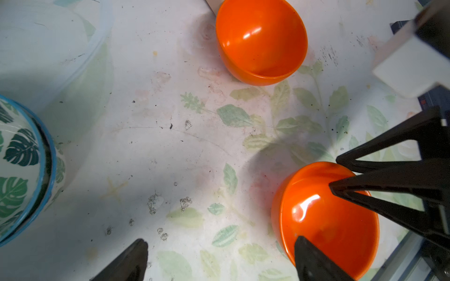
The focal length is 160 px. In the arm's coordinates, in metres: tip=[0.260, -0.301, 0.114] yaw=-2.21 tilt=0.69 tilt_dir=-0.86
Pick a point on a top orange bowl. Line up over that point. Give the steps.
Top orange bowl: at (260, 27)
Spot straight below the gripper: (206, 208)
Offset right in the picture ≈ 0.067 m
Offset up in the picture ≈ 0.222 m
Picture right, in the arm's axes = (cos(yaw), sin(yaw)) = (cos(-2.21), sin(-2.21)) = (-0.597, -0.803)
Picture up, in the arm's axes = (-sin(yaw), cos(yaw)) = (0.803, -0.597)
Move = offset right × picture right + offset up × picture up = 0.067 × (-0.597, -0.803) + 0.222 × (0.803, -0.597) = (0.138, -0.186) m
Goal = tip + move = (0.260, -0.301) + (0.138, -0.186) = (0.398, -0.487) m
Length of the move = √(0.138² + (-0.186)²) = 0.232 m
Lined up to begin with (within 0.02 m)? 0.232 ≥ 0.02, so no
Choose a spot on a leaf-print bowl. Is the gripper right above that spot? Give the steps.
Leaf-print bowl: at (55, 171)
Spot straight below the gripper: (206, 208)
Offset right in the picture ≈ -0.128 m
Offset up in the picture ≈ 0.040 m
Picture right, in the arm's axes = (cos(yaw), sin(yaw)) = (cos(-2.21), sin(-2.21)) = (-0.597, -0.803)
Picture up, in the arm's axes = (-sin(yaw), cos(yaw)) = (0.803, -0.597)
Move = offset right × picture right + offset up × picture up = -0.128 × (-0.597, -0.803) + 0.040 × (0.803, -0.597) = (0.109, 0.079) m
Goal = tip + move = (0.260, -0.301) + (0.109, 0.079) = (0.369, -0.222) m
Length of the move = √(0.109² + 0.079²) = 0.135 m
Lined up (within 0.02 m)? 0.135 ≥ 0.02, so no
